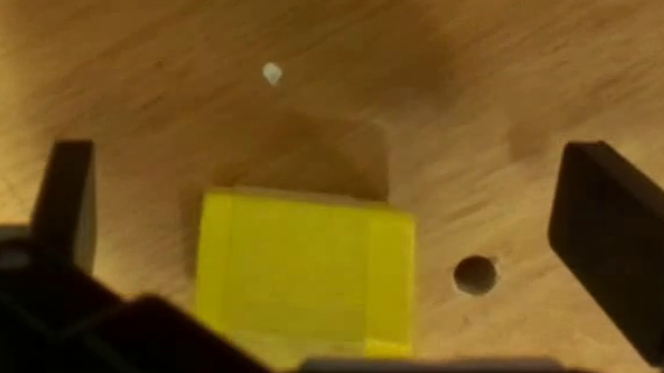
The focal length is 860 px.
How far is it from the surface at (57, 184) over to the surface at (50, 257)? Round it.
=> 0.02 m
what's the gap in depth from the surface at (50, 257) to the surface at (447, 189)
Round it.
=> 0.08 m
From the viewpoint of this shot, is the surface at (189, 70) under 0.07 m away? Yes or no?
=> no
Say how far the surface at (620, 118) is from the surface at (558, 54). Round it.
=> 0.02 m
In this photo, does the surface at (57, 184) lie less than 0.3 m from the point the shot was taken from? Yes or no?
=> yes
